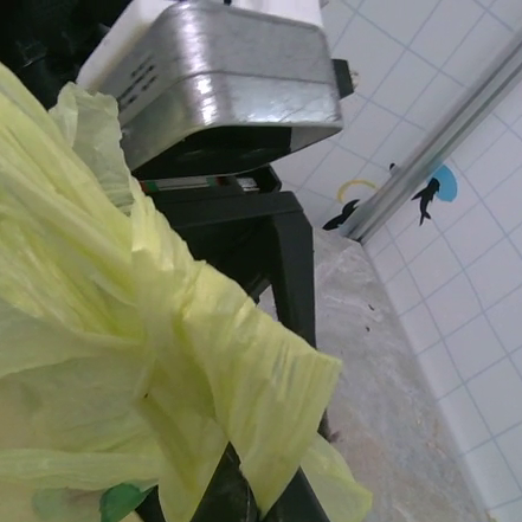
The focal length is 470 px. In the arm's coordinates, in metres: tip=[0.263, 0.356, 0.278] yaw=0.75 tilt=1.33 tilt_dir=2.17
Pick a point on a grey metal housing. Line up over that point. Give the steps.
Grey metal housing: pixel (220, 71)
Going straight down, the gripper lands: below the image
Error right in the image ≈ -0.038 m
Error up in the image ≈ 0.040 m
Image right, in the arm's axes = (cos(yaw), sin(yaw)) = (cos(0.75), sin(0.75)) = (0.732, 0.682)
Image up, in the arm's axes = (-sin(yaw), cos(yaw)) = (-0.682, 0.732)
Move = error right × image right + error up × image up = -0.038 × (0.732, 0.682) + 0.040 × (-0.682, 0.732) = (-0.055, 0.003) m
Goal = tip + move = (0.263, 0.356) + (-0.055, 0.003) = (0.208, 0.359) m
Distance to move = √((-0.055)² + 0.003²) = 0.055 m
Lined up already (within 0.02 m)? 0.055 ≥ 0.02, so no
